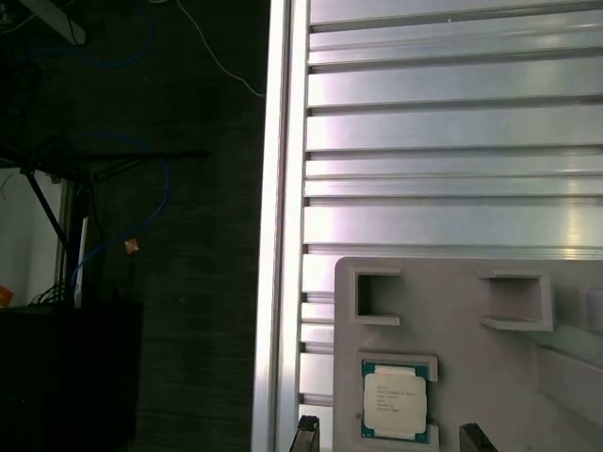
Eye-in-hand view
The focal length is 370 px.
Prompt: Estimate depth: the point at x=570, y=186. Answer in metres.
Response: 0.285m.

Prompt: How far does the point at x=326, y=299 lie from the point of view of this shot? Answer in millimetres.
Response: 300mm.

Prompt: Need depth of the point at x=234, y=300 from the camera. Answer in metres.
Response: 1.120m.

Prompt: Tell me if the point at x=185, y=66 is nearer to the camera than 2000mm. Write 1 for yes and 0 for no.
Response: 1

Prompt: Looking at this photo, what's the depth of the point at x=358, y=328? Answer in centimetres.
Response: 28.2cm.

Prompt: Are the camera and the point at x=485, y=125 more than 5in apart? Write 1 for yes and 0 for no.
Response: 1

